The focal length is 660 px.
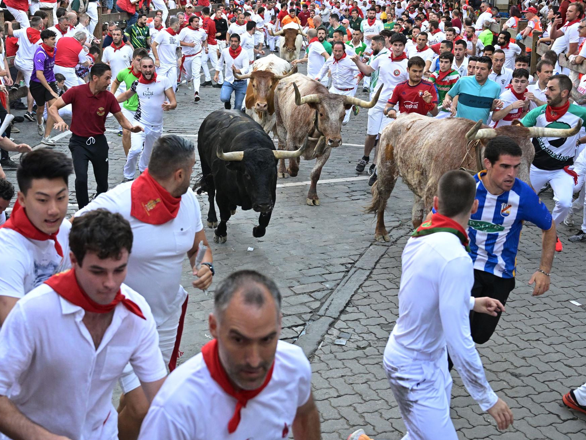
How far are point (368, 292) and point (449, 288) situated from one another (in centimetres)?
381

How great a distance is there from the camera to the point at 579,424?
5.19 metres

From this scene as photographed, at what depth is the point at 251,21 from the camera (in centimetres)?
1985

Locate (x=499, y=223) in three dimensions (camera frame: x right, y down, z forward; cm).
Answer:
(160, 2, 517)

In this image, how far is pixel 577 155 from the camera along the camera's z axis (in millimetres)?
10136

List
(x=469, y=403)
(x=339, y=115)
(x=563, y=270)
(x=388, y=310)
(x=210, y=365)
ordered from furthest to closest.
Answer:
(x=339, y=115), (x=563, y=270), (x=388, y=310), (x=469, y=403), (x=210, y=365)

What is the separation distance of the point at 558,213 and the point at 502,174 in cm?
410

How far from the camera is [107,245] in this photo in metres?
2.75

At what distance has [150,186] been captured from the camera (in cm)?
426

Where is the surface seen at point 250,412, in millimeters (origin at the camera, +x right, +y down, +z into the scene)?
(-160, 717, 2472)

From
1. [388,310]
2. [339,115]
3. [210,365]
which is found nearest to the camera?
[210,365]

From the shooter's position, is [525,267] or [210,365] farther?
[525,267]

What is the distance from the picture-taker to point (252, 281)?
8.17 ft

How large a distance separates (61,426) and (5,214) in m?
5.46

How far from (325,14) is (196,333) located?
2796cm

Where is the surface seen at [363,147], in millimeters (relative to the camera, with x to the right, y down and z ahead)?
(1495, -1524, 14084)

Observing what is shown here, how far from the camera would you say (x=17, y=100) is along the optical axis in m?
15.6

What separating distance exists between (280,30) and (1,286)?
1012 inches

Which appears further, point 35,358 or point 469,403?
point 469,403

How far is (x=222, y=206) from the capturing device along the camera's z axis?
27.9 ft

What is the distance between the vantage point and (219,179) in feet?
27.6

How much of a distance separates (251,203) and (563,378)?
4083 mm

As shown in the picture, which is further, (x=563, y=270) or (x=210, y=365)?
(x=563, y=270)
